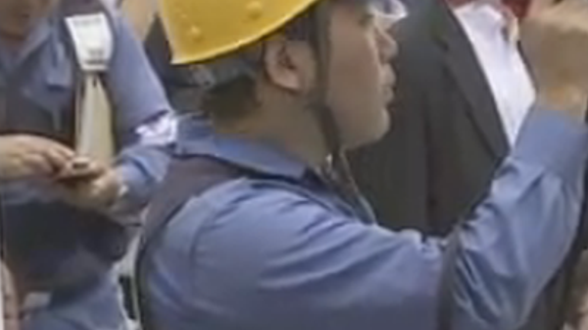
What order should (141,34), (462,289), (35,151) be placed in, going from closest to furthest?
(462,289) → (35,151) → (141,34)

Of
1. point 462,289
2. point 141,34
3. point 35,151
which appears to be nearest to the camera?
point 462,289

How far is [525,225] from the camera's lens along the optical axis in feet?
19.5

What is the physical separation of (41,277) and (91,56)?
0.51 meters

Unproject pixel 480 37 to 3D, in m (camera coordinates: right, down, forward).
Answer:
(0.39, -0.27, 10.28)

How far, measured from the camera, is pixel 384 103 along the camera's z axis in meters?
6.38

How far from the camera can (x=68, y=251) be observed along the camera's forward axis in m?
9.20

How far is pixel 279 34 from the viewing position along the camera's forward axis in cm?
613

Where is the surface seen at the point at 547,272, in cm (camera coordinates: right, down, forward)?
(31, 13, 603)

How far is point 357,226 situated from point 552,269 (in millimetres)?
276

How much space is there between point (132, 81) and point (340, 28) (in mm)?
3425

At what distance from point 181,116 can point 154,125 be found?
2065 mm

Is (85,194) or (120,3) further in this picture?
(120,3)

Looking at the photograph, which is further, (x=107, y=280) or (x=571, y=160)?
(x=107, y=280)

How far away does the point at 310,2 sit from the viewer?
6132 millimetres

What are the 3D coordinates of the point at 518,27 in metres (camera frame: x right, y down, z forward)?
(0.30, -0.19, 6.54)

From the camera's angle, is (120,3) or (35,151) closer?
(35,151)

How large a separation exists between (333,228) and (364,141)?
0.49 metres

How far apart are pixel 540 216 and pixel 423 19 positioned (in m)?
4.02

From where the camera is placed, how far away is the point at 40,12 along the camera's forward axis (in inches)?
361

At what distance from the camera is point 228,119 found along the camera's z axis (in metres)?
6.21

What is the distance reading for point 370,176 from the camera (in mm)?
9652

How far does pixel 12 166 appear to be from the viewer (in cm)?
875
